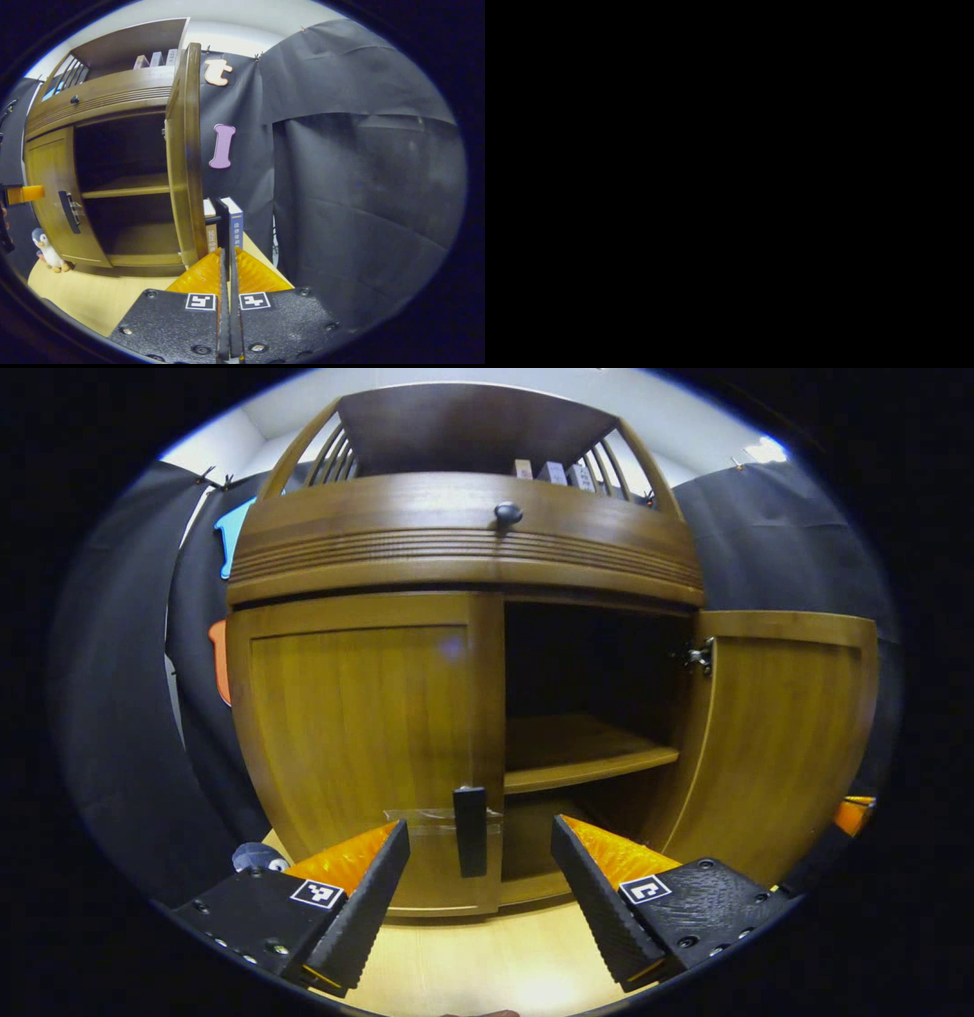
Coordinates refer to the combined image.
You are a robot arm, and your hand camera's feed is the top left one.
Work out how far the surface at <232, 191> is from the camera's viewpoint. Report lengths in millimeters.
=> About 1138 millimeters from the camera.
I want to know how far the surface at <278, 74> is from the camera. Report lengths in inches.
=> Its depth is about 30.3 inches.
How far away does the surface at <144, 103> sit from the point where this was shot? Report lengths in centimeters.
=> That's 28.4 centimeters.
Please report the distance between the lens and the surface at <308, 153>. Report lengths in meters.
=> Roughly 0.678 meters.
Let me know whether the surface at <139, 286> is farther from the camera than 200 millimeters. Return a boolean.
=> True
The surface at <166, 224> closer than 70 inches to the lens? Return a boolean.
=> True
